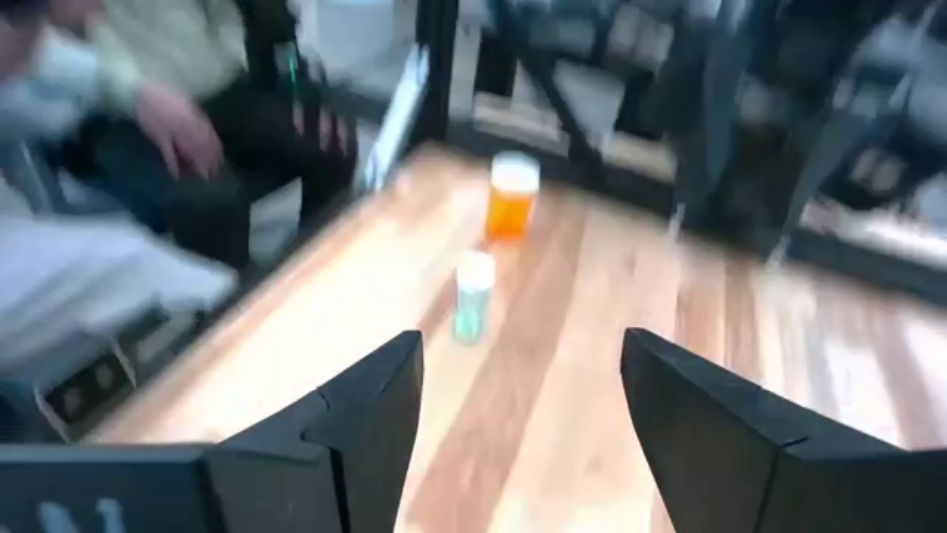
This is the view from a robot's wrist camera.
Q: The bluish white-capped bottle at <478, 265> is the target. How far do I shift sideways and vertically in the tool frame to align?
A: left 0.5 inches; down 2.6 inches
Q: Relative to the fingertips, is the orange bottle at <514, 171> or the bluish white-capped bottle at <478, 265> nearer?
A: bluish white-capped bottle
